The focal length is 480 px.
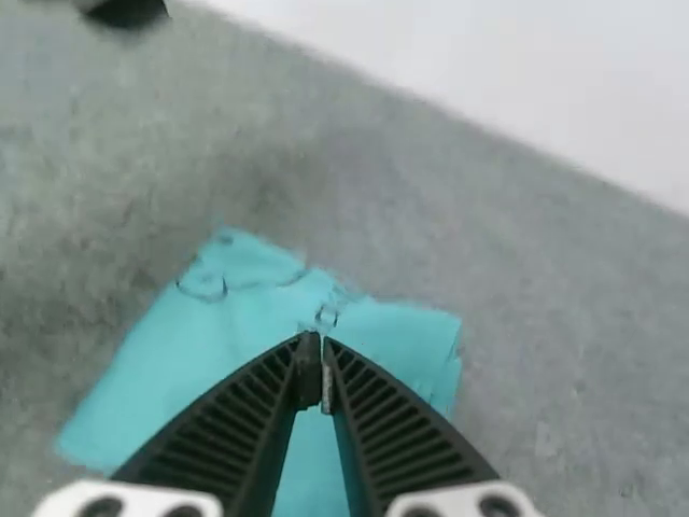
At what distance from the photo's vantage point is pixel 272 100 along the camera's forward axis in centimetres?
37.9

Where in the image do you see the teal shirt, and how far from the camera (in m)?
(215,355), 0.248 m

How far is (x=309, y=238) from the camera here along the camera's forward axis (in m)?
0.32

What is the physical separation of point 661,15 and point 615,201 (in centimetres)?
16.3

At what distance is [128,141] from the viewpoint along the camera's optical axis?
0.31m

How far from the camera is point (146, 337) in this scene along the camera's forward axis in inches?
9.61

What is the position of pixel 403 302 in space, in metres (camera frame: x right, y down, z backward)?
(0.032, 0.029, -0.324)

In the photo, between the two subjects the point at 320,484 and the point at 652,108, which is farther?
the point at 652,108

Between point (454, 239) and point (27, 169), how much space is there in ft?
0.93

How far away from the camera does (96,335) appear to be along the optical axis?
0.813 feet

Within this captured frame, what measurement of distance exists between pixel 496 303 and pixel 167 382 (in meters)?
0.23

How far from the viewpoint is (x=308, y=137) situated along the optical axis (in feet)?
1.22

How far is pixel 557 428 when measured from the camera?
317 mm

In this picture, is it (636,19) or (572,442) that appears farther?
(636,19)

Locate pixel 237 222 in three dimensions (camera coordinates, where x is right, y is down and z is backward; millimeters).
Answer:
(-75, -23, -310)

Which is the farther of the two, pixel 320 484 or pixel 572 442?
pixel 572 442

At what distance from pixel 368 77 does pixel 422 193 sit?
0.429ft

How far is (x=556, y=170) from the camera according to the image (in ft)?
1.51
